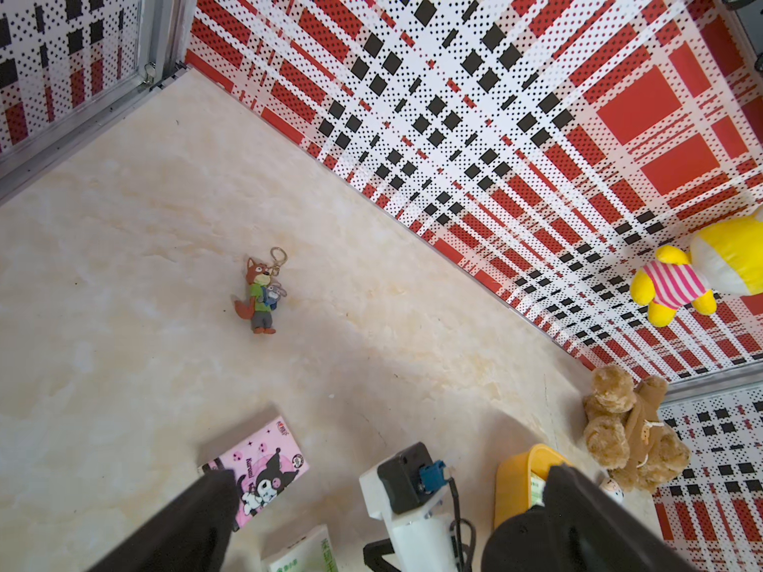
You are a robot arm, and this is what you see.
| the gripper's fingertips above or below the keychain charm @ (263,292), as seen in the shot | below |
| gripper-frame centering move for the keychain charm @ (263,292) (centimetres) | left: 13.5, down: 7.3 |
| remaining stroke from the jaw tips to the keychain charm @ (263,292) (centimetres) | 26.1 |
